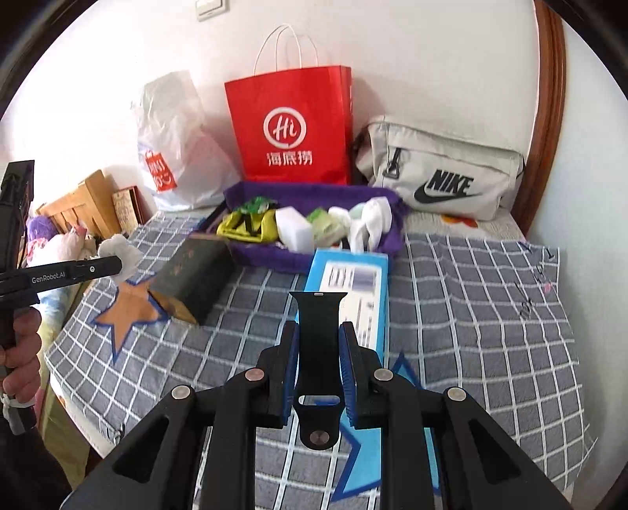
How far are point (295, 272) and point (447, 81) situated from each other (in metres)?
0.525

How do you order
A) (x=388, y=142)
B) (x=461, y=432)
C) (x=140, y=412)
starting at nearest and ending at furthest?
(x=461, y=432) < (x=140, y=412) < (x=388, y=142)

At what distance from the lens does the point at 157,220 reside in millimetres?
494

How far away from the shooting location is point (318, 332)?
0.394 feet

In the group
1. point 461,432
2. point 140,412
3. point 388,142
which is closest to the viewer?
point 461,432

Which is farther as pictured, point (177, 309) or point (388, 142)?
point (388, 142)

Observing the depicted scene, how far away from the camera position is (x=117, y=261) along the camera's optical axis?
181mm

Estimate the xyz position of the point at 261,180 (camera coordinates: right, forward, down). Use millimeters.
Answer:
(-127, 499, -191)

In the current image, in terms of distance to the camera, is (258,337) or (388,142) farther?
(388,142)

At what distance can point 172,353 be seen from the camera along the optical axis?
0.262m

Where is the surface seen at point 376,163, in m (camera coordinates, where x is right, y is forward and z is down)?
(0.112, 0.435, -0.203)

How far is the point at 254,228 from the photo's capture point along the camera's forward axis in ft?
1.307

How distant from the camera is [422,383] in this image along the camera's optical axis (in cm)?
22.3

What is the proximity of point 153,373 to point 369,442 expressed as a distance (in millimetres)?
271

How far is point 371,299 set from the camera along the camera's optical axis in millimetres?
239

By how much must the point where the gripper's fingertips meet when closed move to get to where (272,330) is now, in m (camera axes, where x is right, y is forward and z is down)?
(-0.058, 0.157, 0.041)

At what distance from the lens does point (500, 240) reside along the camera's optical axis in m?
0.372

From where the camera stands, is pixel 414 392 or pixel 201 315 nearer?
pixel 414 392

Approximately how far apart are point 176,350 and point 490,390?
0.392 m

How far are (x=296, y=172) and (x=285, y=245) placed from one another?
18.5 centimetres

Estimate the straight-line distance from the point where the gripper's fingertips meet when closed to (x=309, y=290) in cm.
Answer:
12.7

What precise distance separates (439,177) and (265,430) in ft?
1.544

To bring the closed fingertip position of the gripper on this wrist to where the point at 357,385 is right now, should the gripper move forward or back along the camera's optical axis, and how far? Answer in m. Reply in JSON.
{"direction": "back", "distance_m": 0.056}

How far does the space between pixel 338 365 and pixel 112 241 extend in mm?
252

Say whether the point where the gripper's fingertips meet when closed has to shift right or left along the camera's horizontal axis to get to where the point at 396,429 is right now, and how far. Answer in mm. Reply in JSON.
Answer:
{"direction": "right", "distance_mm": 19}

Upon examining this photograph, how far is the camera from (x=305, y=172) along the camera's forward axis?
46.2 centimetres

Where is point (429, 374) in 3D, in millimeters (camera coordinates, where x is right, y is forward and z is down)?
(122, 228, 118)
